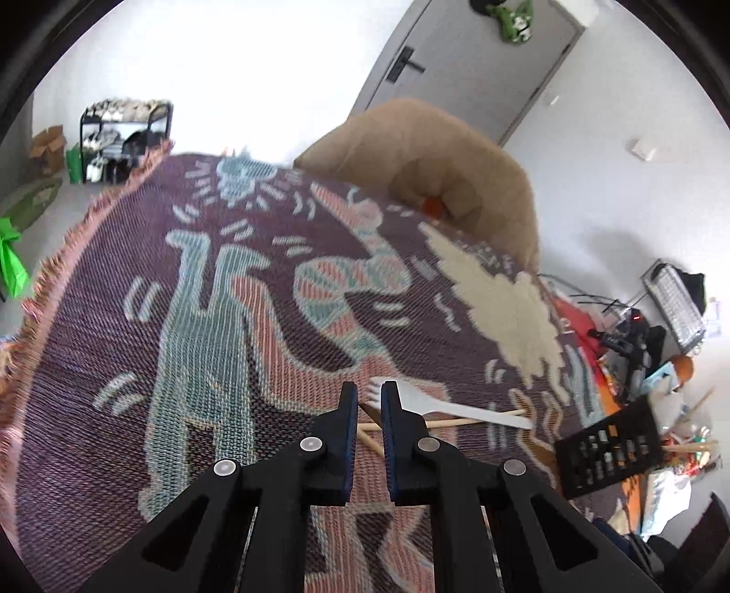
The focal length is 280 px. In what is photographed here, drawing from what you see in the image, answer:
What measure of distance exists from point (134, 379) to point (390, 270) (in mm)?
243

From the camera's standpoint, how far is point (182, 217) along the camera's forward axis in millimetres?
205

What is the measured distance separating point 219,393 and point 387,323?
0.14 metres

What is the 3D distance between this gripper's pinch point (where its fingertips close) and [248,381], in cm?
7.6

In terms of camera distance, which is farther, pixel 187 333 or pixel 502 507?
pixel 187 333

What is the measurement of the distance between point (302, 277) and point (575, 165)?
132.3 cm

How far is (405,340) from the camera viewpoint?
0.23 metres

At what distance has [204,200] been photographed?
9.05 inches

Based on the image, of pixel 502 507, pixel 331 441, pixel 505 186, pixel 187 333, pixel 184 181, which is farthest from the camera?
pixel 505 186

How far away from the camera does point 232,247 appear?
212 mm

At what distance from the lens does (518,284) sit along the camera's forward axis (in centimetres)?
41.7

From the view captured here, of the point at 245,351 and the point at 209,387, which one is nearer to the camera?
the point at 209,387

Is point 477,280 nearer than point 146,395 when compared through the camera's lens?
No

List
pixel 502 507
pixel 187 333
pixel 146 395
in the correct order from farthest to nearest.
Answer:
pixel 187 333 → pixel 146 395 → pixel 502 507

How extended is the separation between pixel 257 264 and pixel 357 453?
0.525 feet

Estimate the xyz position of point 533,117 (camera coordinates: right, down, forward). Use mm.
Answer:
(937, -1126, 1071)

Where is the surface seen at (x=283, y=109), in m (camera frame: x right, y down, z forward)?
(-0.439, -1.086, 1.123)

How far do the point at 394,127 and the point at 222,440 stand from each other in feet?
1.88

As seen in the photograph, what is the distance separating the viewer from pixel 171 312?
6.13 inches

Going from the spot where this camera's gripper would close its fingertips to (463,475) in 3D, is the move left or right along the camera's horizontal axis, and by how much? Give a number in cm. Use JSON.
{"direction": "right", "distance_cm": 2.6}

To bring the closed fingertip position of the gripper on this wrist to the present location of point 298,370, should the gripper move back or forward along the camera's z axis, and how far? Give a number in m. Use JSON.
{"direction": "forward", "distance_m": 0.045}

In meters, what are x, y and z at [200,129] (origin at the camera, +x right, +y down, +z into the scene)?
(-0.941, -1.061, 1.111)

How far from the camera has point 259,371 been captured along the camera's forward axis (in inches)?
6.43

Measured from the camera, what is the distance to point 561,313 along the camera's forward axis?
1.465 feet

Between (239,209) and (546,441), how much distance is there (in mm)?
397

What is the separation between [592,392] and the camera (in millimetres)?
339

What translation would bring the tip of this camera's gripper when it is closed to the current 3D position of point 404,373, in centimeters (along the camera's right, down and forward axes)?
(2.9, 0.8, 8.0)
